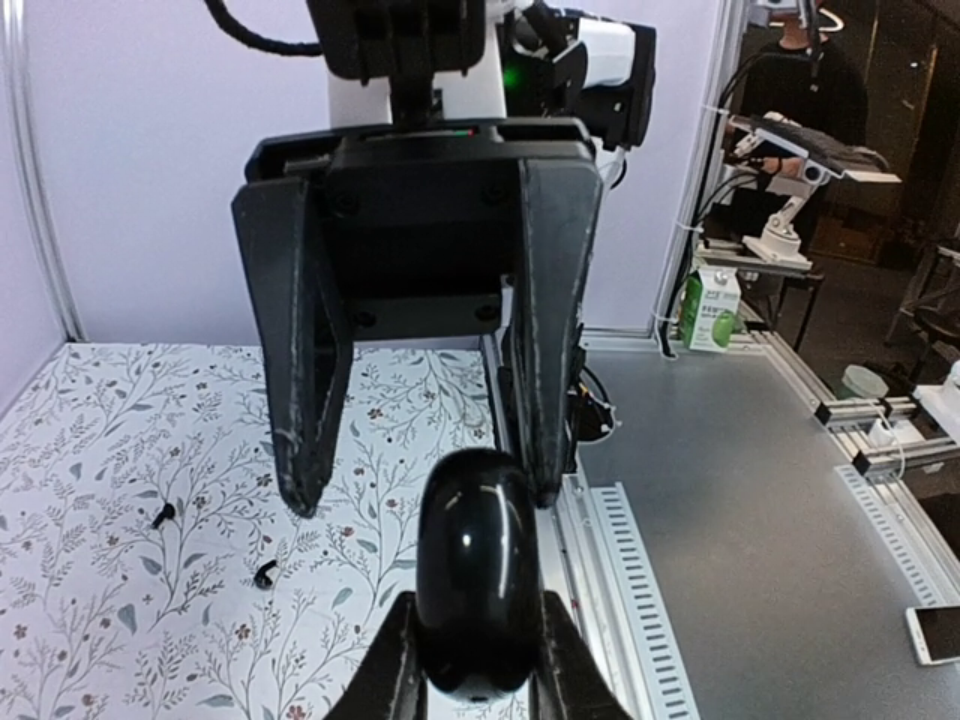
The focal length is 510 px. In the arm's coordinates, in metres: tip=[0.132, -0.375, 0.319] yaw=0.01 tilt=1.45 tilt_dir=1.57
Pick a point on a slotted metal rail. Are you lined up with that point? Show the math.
Slotted metal rail: pixel (638, 600)
Going straight down, the gripper lands at: (477, 612)
Error right in the picture: about 0.177 m
Error up in the picture: about 0.180 m
Picture right, in the arm's axes = (cos(yaw), sin(yaw)) = (cos(0.01), sin(0.01)) = (1.000, 0.010)
Picture up, in the arm's axes = (-sin(yaw), cos(yaw)) = (-0.010, 1.000)
Move = error right * picture right + error up * picture up = 0.177 * (1.000, 0.010) + 0.180 * (-0.010, 1.000) = (0.175, 0.182) m
Goal = tip + move = (0.132, -0.375) + (0.175, 0.182) = (0.307, -0.193) m
Distance to move = sqrt(0.175^2 + 0.182^2) = 0.252 m
Lined up (within 0.02 m)? 0.252 >= 0.02, so no
